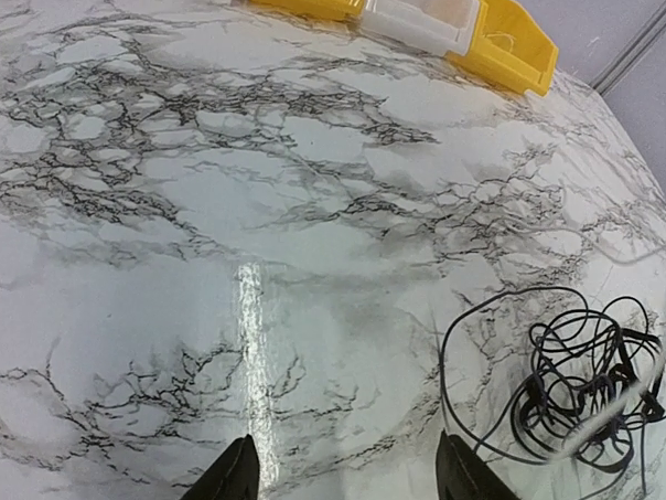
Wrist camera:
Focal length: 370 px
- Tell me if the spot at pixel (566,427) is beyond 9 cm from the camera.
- yes
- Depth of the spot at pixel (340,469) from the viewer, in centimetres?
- 14.6 cm
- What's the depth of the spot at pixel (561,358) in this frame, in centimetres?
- 21.5 cm
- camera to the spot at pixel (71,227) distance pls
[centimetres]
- 16.0 cm
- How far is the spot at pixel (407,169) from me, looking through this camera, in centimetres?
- 25.4 cm
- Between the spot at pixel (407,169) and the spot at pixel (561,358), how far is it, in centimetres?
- 17.1 cm
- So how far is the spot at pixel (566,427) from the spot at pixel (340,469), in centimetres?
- 15.5 cm
